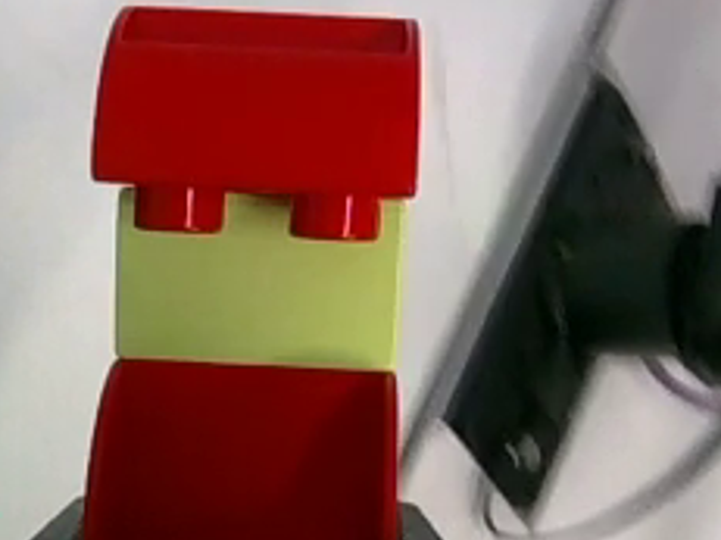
How long is the red lego at 223,101 in reality in cm? Return JSON.
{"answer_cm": 3.0}
How far away from the viewer does the red lego at 223,101 sit in cm? Return JSON.
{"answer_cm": 11.7}
I'd like the distance from the camera to the yellow lego at 245,291. (in cm) Return JSON.
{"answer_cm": 12.7}
